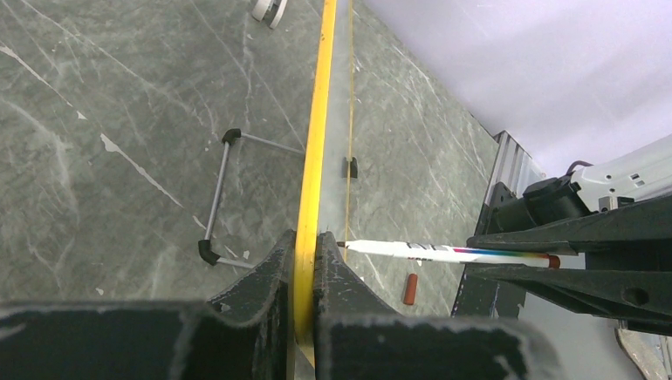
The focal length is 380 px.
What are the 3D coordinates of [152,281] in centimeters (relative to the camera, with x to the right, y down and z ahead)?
(-15.5, 7.7, 31.1)

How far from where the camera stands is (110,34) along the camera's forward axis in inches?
15.55

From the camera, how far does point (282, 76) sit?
52.1cm

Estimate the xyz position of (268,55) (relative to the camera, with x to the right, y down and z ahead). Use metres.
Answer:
(-0.095, -0.188, 0.524)

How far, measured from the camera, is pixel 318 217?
0.128 metres

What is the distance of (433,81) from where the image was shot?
775 millimetres

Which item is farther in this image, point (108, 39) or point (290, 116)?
point (290, 116)

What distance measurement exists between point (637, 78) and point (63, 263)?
896 millimetres

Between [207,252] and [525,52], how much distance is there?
0.713m

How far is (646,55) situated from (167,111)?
2.565 ft

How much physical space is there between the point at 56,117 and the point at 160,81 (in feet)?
0.365

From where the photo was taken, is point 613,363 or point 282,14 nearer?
point 282,14

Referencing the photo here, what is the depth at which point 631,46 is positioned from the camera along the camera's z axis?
2.192ft

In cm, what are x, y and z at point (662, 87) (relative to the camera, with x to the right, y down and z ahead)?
(58.2, -18.3, 68.4)

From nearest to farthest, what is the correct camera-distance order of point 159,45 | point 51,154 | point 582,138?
1. point 51,154
2. point 159,45
3. point 582,138

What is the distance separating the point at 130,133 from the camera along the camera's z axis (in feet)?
1.175

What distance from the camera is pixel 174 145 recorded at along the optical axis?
379 millimetres

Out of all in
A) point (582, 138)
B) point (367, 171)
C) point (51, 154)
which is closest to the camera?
point (51, 154)

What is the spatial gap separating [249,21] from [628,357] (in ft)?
2.927

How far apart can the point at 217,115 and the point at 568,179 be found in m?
0.477

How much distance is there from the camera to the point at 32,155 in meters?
0.301

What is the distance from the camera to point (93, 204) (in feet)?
1.021

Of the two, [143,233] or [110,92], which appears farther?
[110,92]
